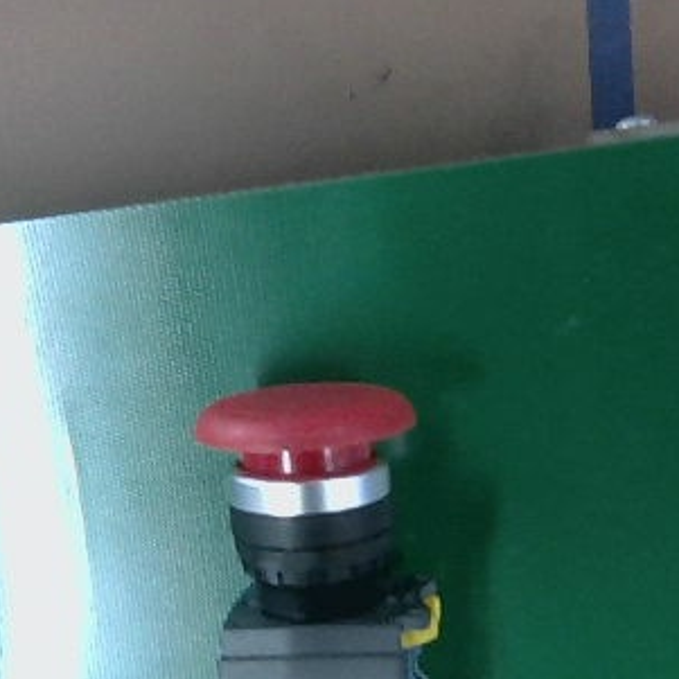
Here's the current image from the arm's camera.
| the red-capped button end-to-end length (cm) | 3.8 |
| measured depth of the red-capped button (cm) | 17.6 |
